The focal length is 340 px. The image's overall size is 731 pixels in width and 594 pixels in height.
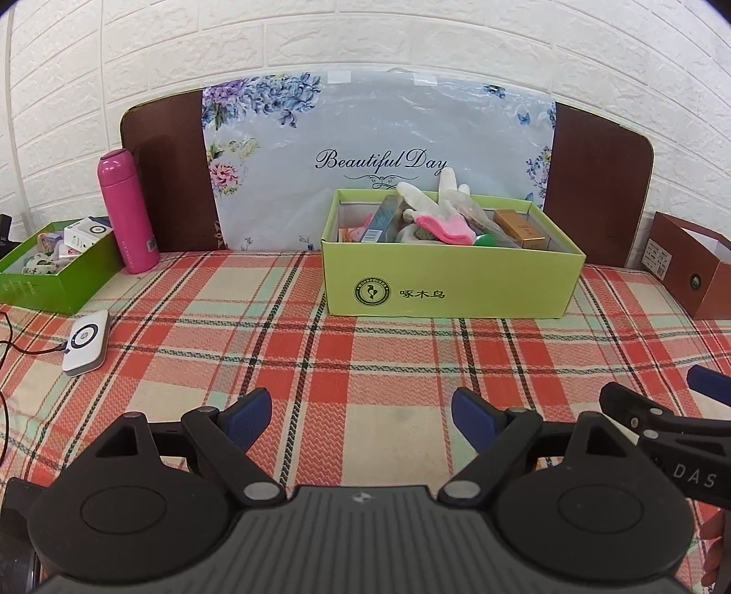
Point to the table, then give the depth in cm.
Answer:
(365,365), 30.7 cm

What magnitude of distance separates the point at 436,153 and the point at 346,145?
0.387 feet

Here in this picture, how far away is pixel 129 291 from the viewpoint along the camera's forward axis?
1.311 feet

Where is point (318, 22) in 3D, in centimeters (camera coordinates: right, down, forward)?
(-5.4, -37.2, 32.1)

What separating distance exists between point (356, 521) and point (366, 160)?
0.431m

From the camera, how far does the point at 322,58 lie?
354 millimetres

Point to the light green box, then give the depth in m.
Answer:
(450, 287), 0.333 m

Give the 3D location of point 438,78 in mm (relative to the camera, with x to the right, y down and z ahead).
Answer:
(99, -291, 349)

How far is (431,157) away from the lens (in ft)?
1.338

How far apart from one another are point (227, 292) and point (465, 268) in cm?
27.8

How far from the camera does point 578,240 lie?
45.7cm

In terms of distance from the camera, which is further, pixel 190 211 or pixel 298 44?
pixel 190 211

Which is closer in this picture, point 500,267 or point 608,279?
point 500,267

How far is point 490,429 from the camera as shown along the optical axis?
100mm

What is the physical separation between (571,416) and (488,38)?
461 mm

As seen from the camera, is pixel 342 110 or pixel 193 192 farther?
pixel 193 192

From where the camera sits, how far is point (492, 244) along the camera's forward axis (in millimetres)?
343

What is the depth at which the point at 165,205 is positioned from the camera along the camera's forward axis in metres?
0.459

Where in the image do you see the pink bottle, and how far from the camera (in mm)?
(128, 212), 401 mm

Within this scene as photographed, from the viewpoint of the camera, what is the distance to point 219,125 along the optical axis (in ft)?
1.259
